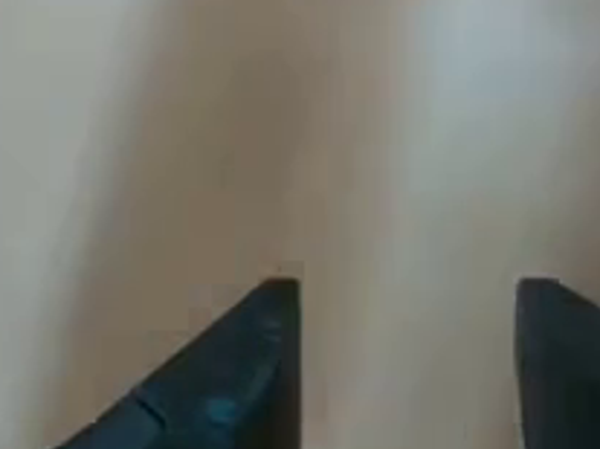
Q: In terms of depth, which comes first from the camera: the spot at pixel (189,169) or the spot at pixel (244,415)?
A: spot at pixel (244,415)
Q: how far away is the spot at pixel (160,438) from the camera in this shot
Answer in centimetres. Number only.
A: 6.8
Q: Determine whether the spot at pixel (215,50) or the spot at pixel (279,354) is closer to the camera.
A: spot at pixel (279,354)
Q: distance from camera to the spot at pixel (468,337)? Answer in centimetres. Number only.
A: 14.3
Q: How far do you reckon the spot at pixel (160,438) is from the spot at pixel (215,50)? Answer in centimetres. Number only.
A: 9.1
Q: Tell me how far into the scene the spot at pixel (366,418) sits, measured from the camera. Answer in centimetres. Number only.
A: 14.4
